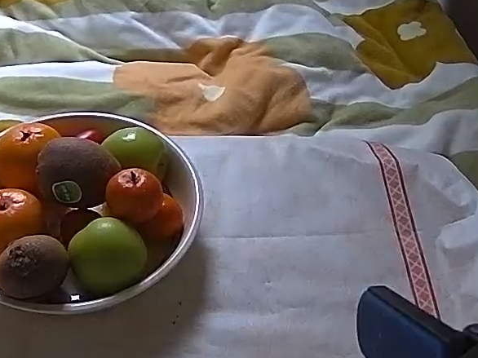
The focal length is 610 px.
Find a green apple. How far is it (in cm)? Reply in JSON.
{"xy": [107, 255], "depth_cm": 39.4}
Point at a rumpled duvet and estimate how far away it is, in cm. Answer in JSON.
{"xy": [67, 14], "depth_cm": 101.7}
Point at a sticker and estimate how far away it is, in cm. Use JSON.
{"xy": [68, 193], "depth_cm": 43.2}
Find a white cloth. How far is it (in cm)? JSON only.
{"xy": [254, 299], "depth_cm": 42.3}
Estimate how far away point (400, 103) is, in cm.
84.0
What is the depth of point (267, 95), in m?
0.856
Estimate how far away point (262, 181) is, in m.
0.510
